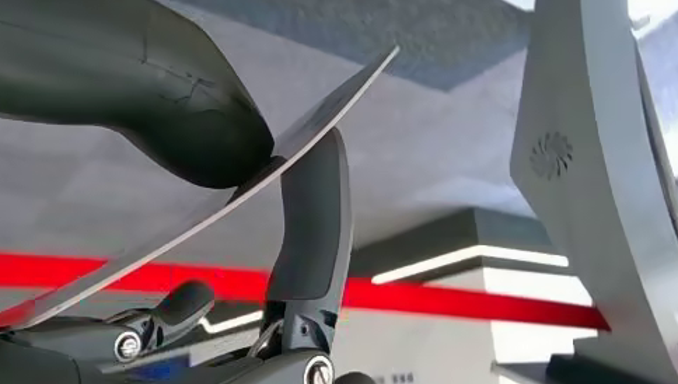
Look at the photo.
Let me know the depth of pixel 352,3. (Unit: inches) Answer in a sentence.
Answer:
Measured from the camera, pixel 352,3 is 62.8 in away.
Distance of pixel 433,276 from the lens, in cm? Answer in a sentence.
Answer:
Relative to the camera, pixel 433,276 sits at a depth of 343.4 cm.
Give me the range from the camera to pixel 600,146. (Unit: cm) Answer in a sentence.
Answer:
From where the picture was taken, pixel 600,146 is about 119.3 cm away.
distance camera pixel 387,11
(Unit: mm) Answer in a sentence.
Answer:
The distance between the lens and pixel 387,11 is 1637 mm.
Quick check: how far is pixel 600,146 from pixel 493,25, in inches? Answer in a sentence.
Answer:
The distance separating pixel 600,146 and pixel 493,25 is roughly 26.6 in.
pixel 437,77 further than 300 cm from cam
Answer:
No
